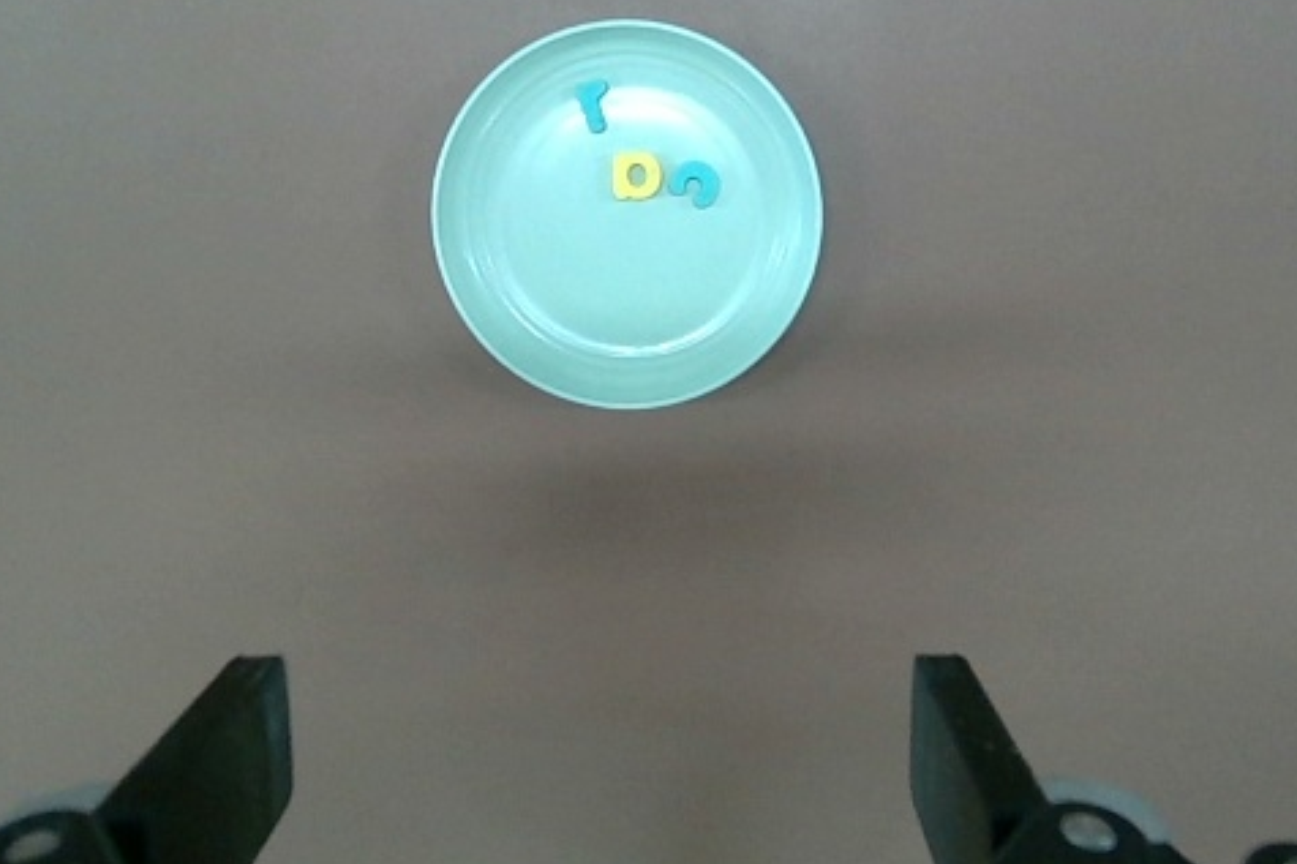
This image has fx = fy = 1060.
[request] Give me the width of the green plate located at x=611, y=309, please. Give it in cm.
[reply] Around 20.0 cm.
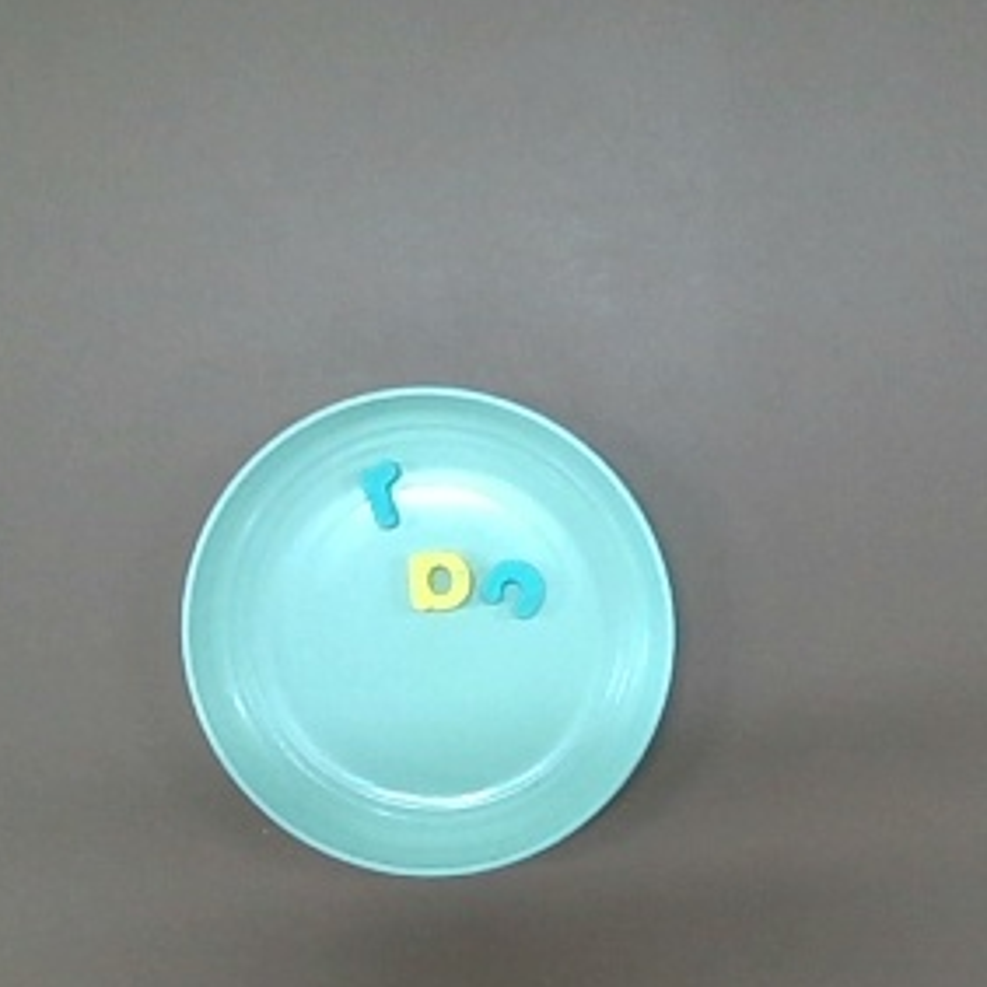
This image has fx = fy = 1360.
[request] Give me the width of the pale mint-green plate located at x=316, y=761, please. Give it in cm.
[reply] Around 19.9 cm.
